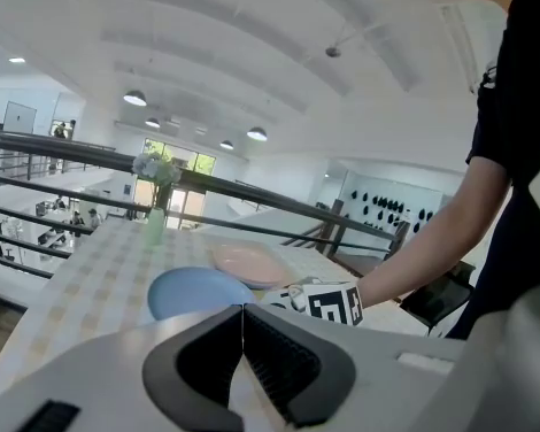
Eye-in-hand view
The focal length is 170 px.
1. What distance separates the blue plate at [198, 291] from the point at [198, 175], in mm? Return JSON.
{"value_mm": 585}
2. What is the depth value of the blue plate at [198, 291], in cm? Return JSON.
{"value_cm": 39.0}
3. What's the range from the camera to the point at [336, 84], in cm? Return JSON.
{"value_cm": 302.4}
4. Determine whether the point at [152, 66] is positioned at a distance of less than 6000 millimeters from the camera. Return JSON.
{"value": true}
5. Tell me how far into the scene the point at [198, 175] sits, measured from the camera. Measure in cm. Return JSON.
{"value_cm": 78.8}
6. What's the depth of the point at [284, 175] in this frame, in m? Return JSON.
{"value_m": 5.020}
